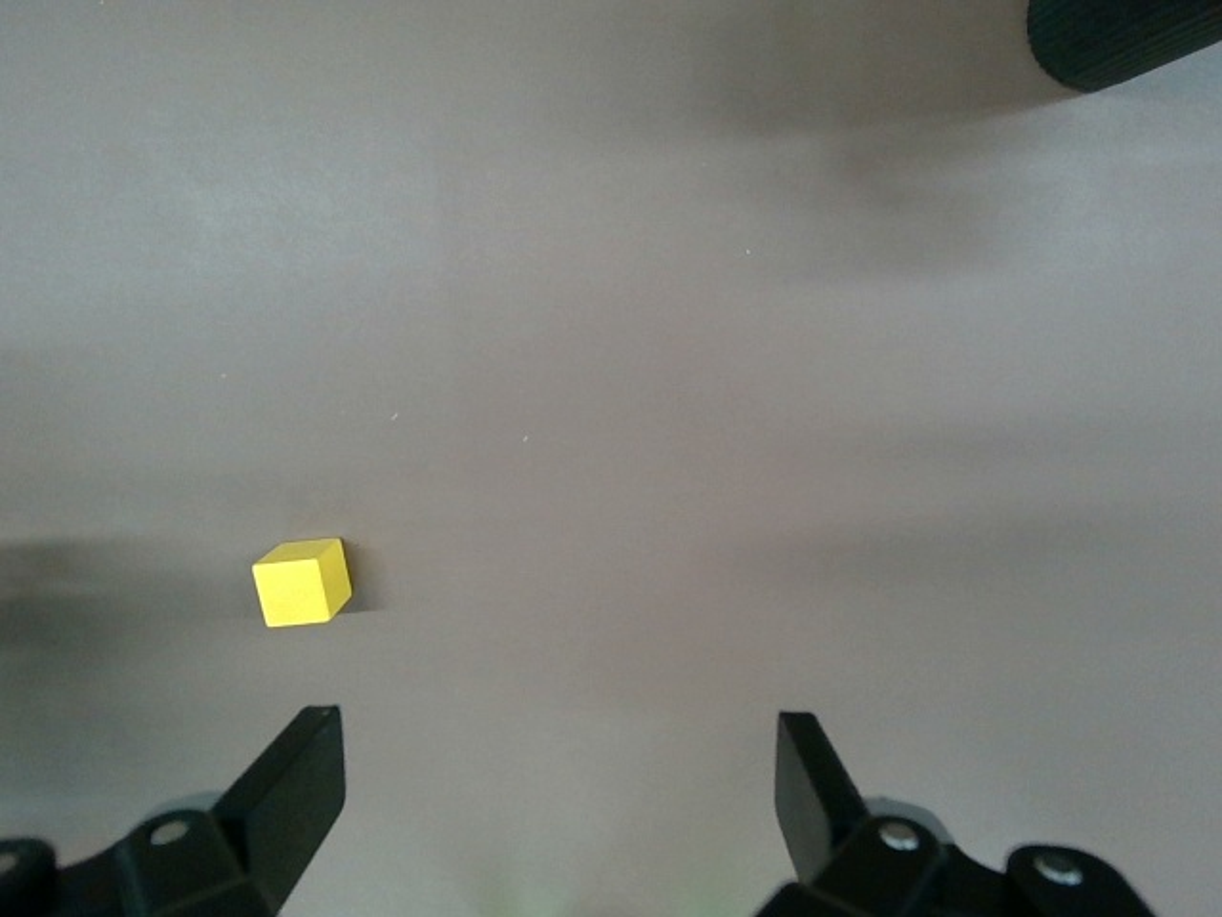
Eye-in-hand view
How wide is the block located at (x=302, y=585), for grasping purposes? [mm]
67 mm
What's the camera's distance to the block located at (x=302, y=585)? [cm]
53.2 cm
